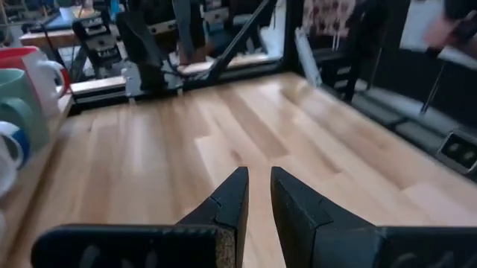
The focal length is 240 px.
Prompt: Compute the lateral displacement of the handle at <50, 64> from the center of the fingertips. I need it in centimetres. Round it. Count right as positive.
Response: -32

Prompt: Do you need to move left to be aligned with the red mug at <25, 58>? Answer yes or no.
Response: Yes

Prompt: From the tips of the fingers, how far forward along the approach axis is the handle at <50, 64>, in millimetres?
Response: 303

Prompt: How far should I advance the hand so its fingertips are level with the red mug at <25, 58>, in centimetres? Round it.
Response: 27

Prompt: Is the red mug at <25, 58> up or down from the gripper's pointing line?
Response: up

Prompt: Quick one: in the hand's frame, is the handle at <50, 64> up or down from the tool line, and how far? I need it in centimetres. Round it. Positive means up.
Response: 3

